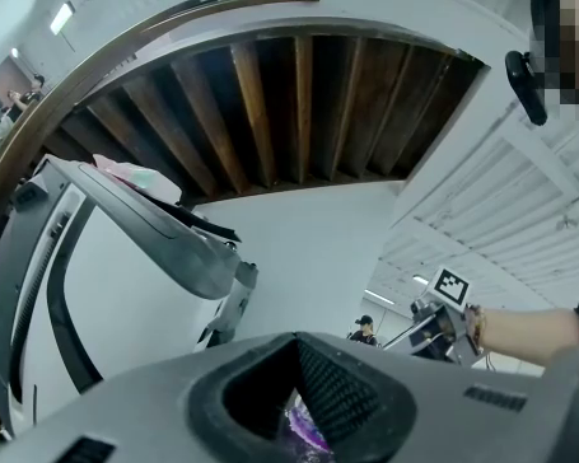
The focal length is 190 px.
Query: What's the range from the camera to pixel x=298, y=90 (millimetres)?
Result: About 867 millimetres from the camera.
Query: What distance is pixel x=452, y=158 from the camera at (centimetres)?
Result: Close to 113.2 centimetres.
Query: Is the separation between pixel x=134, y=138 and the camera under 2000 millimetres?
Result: Yes
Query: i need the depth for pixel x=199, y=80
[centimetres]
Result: That's 78.4 centimetres.
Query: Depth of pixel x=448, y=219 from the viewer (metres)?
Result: 1.953 metres from the camera.
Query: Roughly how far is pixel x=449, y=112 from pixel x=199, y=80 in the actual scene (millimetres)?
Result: They're about 1584 millimetres apart.
